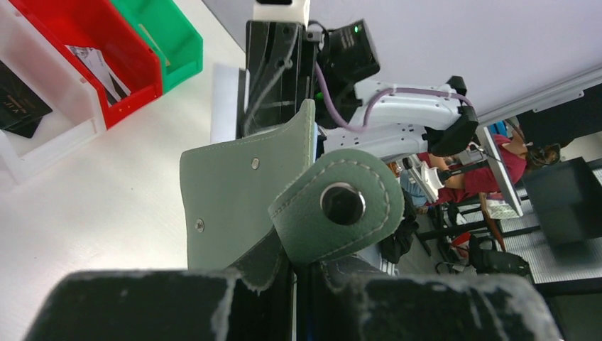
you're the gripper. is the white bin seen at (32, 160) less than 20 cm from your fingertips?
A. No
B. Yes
A.
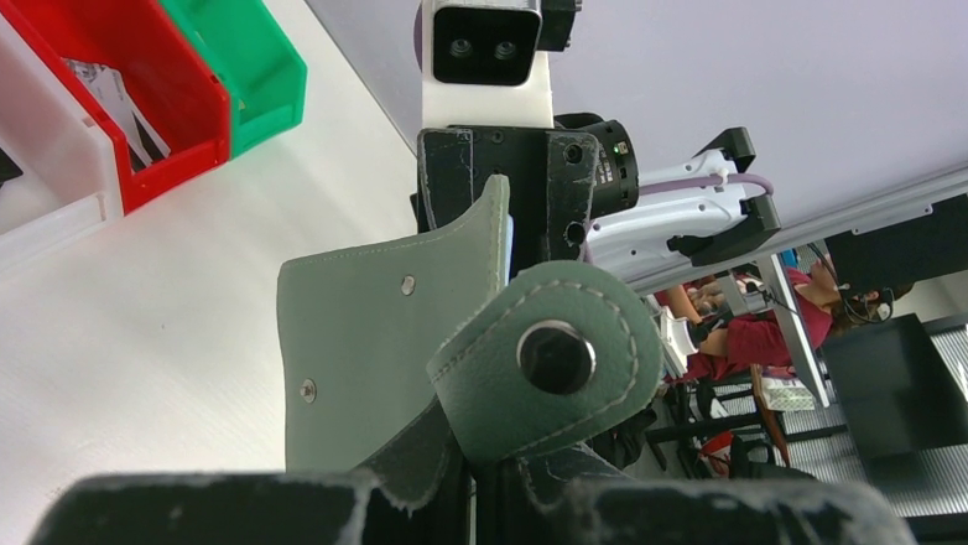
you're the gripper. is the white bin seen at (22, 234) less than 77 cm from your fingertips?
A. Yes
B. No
A.
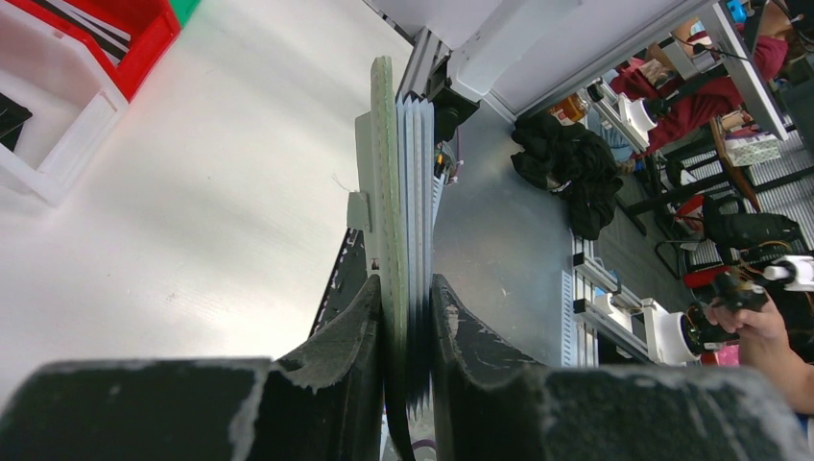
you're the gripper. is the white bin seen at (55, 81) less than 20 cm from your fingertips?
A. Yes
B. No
B.
